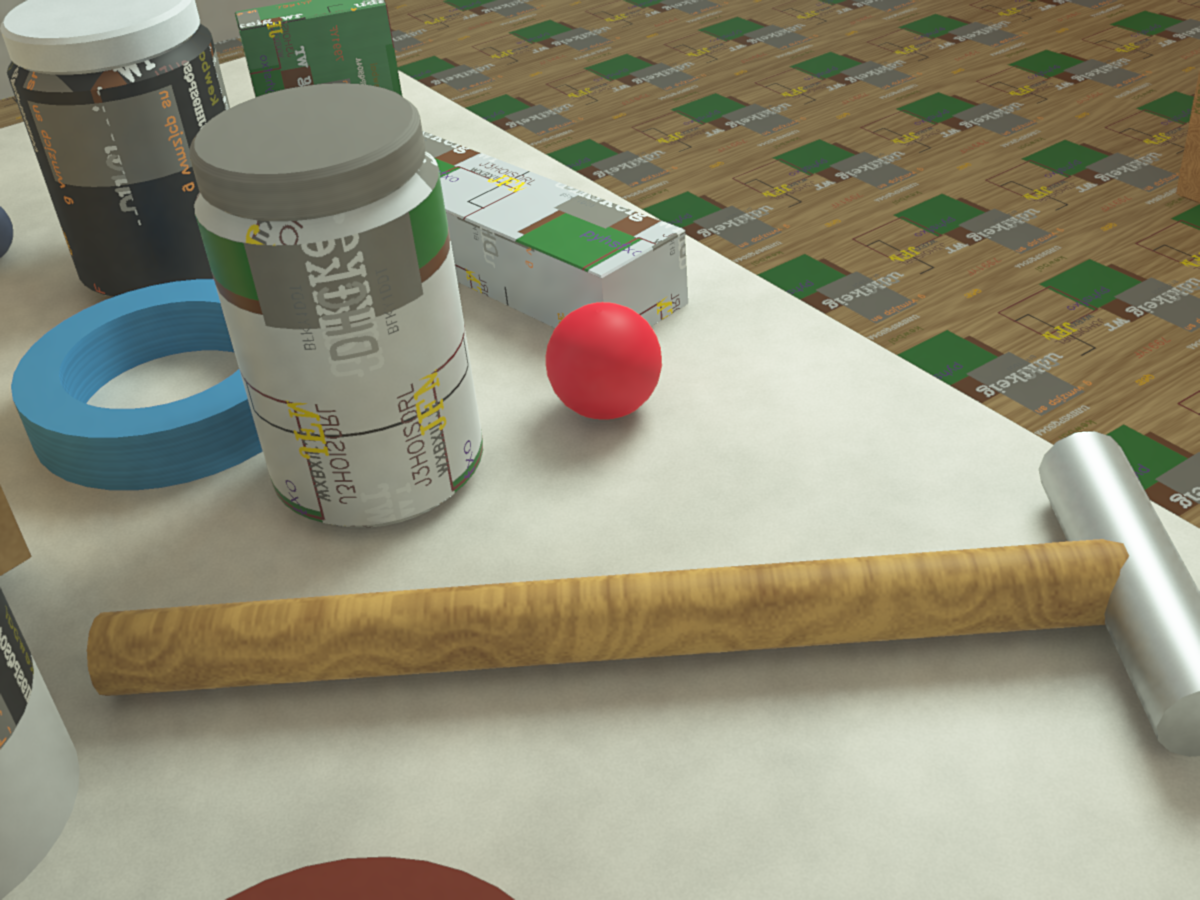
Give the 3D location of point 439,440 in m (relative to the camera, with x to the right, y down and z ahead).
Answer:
(-0.053, -0.003, 0.451)

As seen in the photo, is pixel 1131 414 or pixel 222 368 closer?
pixel 222 368

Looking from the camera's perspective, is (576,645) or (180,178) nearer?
(576,645)

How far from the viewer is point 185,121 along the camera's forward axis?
56.3 cm

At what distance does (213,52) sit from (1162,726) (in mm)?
452

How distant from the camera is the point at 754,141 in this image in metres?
2.244

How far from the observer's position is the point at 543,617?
0.390 metres

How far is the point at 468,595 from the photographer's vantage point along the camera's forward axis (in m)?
0.396

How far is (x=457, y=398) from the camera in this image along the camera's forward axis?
45.3cm

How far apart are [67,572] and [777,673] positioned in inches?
9.49

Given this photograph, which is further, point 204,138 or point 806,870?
point 204,138

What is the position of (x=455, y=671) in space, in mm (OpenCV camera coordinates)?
(-43, 66, 407)

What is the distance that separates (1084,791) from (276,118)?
11.92 inches

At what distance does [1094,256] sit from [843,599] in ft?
5.330

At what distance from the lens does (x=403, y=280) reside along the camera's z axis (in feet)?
1.354

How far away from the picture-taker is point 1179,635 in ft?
1.180

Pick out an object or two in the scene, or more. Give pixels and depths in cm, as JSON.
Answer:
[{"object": "jar", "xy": [118, 130], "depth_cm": 55.0}, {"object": "hammer", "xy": [721, 609], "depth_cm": 38.8}]

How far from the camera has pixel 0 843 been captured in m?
0.348
